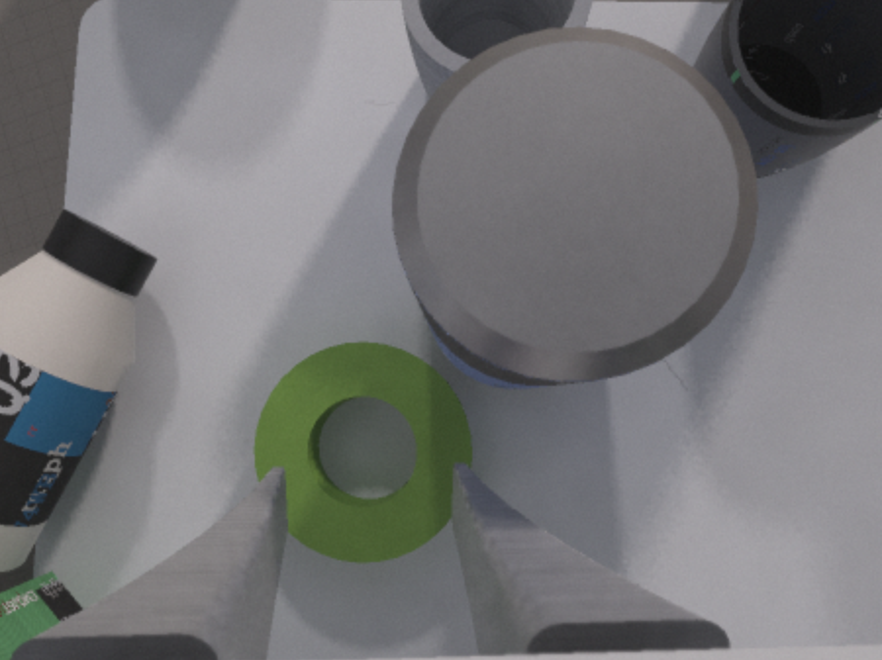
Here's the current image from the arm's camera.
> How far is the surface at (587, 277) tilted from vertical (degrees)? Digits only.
90
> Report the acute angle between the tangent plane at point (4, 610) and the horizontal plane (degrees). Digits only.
90
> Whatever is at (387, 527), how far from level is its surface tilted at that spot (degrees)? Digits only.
0
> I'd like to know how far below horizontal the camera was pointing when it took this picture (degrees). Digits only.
85
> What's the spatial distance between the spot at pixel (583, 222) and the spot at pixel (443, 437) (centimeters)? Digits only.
12
